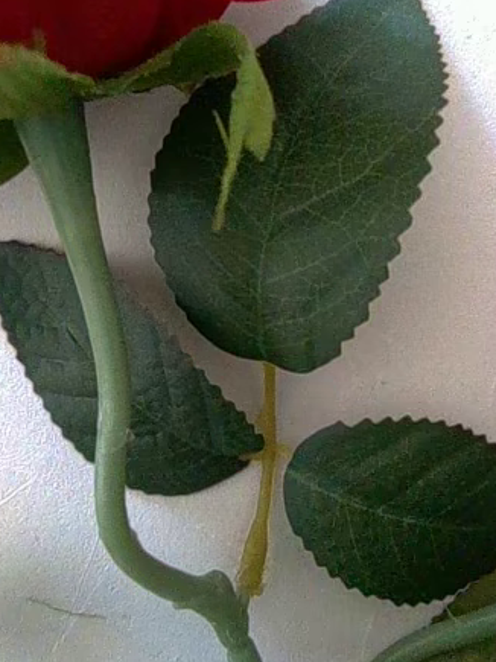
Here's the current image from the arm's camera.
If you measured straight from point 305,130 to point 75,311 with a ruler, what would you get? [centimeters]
5.0 cm
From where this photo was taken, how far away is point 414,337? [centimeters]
10.9 cm
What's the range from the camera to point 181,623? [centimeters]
11.5 cm
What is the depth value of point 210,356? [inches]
4.3 in
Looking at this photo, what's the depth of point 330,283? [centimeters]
9.9 cm
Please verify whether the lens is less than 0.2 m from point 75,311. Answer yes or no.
yes
